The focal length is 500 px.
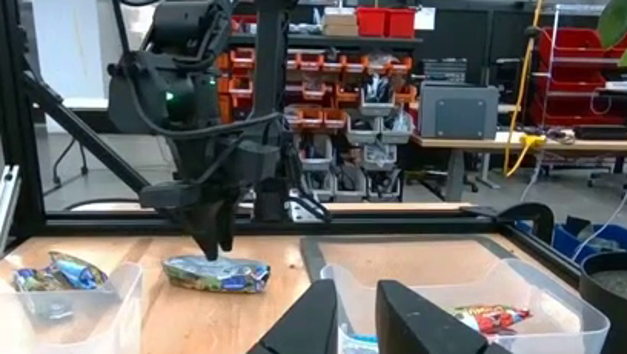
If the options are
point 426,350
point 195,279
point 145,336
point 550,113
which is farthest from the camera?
point 550,113

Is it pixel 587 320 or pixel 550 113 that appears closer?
pixel 587 320

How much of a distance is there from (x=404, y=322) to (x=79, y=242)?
0.728 meters

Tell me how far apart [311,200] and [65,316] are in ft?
1.415

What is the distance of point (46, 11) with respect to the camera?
4588 mm

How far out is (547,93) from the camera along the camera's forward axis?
3257 millimetres

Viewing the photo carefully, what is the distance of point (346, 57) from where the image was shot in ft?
8.131

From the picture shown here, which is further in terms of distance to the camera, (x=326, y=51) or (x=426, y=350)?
(x=326, y=51)

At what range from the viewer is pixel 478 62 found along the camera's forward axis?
3.916 metres

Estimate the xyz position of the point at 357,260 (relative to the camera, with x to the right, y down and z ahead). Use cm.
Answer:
(5.9, 11.4, 66.9)

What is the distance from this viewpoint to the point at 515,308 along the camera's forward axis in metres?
0.452

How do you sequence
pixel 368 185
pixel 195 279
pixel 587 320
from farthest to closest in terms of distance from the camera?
pixel 368 185 → pixel 195 279 → pixel 587 320

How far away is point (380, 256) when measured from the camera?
68.5 centimetres

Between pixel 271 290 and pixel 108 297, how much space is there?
18.8cm

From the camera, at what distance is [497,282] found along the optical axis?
0.512m

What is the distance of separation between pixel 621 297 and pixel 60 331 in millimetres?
465

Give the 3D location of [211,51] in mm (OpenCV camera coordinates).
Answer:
(-102, -124, 505)

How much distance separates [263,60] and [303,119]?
72.57 inches

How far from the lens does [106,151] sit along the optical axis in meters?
0.732

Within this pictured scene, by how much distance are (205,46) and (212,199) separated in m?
0.152

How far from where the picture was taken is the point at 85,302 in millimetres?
448

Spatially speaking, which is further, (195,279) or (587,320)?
(195,279)

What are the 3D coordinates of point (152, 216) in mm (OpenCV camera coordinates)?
(-252, 62, 773)
